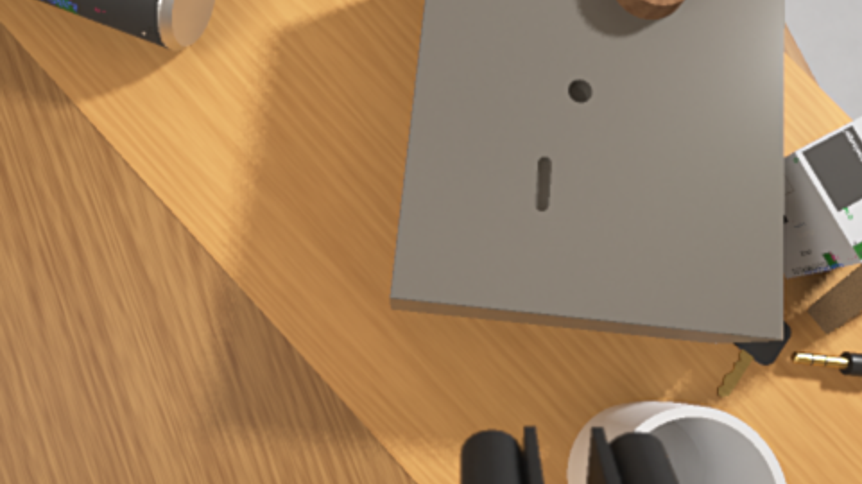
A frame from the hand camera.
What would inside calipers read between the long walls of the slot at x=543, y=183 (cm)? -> 0.7 cm
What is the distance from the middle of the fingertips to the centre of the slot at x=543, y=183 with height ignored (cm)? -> 10.2 cm
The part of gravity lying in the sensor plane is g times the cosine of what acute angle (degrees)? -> 79°
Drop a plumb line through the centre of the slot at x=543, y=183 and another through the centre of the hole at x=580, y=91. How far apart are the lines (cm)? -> 4.9 cm
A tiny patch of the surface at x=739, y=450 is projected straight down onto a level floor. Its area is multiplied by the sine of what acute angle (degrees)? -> 1°
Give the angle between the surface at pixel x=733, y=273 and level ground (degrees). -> 0°
